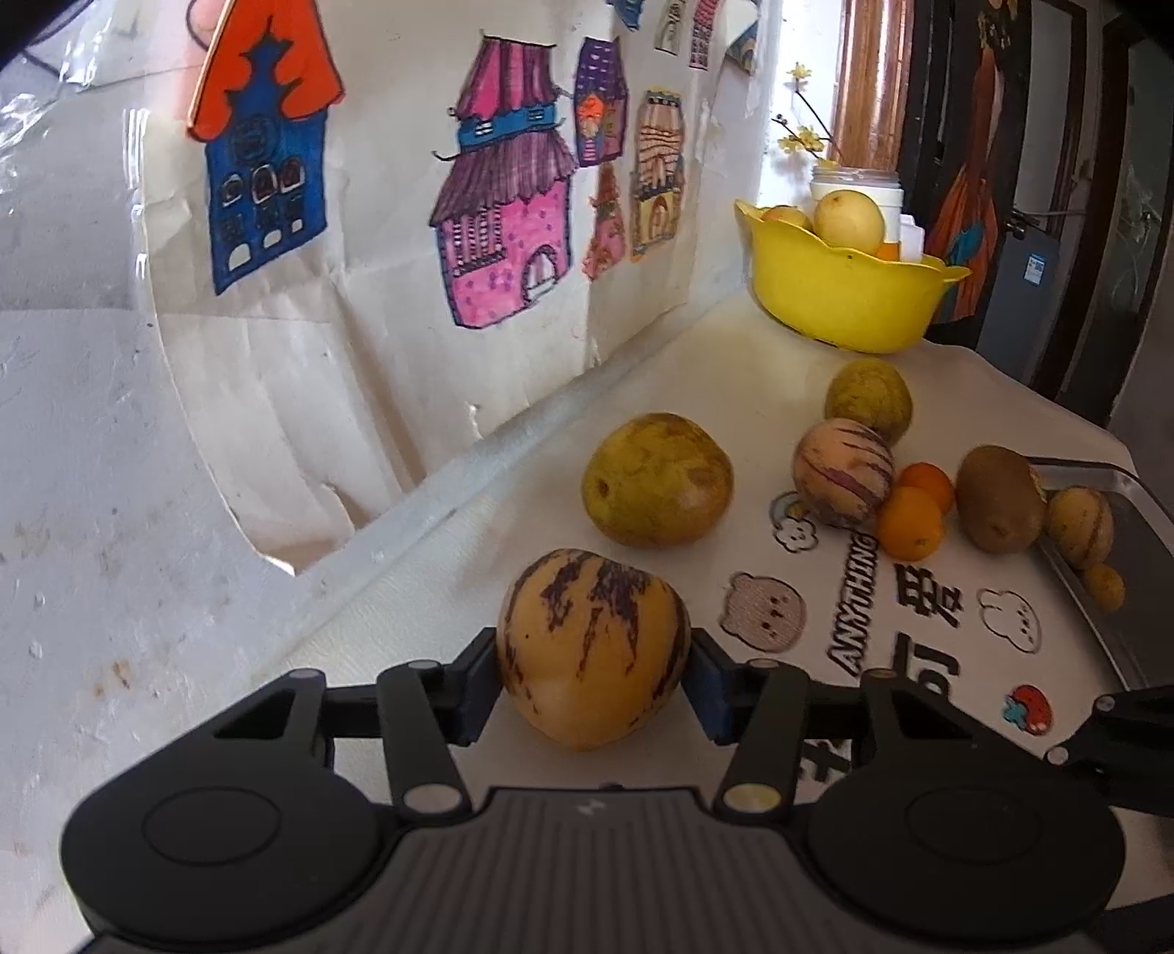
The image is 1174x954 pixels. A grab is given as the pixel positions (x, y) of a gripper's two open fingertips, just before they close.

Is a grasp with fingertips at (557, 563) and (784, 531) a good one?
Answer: No

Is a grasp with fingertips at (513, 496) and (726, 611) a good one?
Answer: No

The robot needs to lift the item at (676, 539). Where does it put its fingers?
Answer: [[566, 456], [765, 554]]

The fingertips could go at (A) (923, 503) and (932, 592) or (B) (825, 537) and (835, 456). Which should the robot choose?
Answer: B

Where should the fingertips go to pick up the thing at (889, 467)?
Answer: [[773, 483], [947, 535]]

